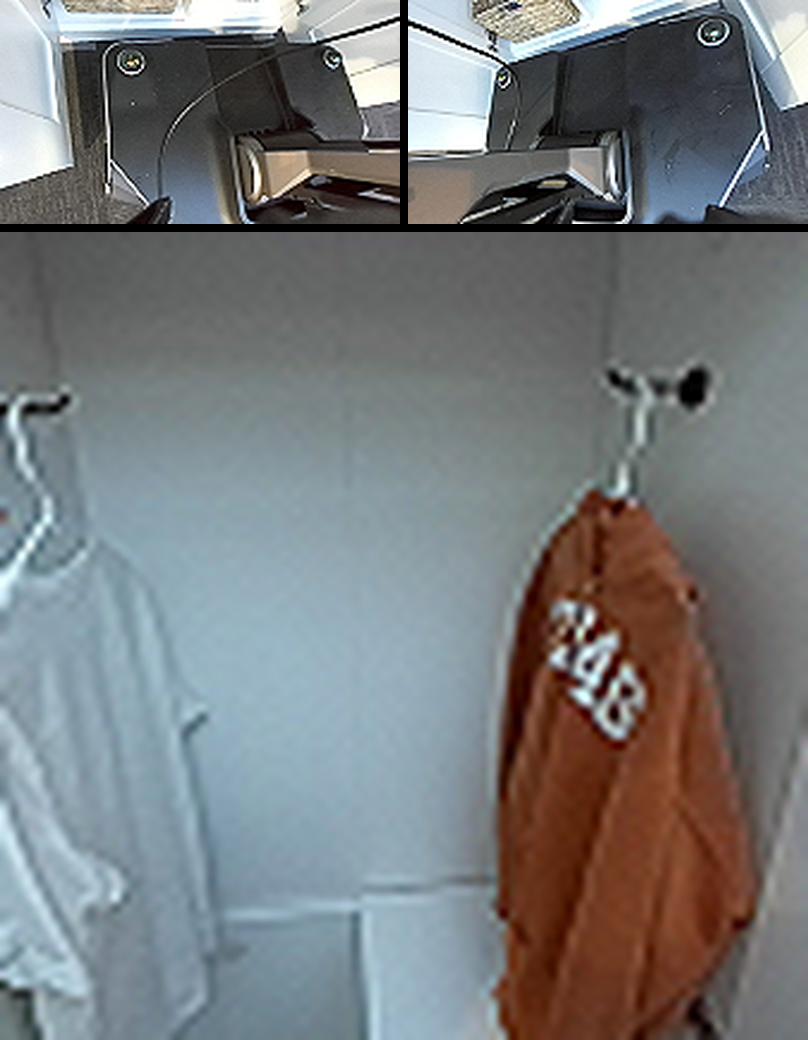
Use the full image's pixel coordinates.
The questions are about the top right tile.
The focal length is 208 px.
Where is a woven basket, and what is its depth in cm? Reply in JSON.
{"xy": [523, 15], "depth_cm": 68.6}
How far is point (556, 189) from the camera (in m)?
0.284
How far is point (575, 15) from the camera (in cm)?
73.1
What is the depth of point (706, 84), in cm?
39.2
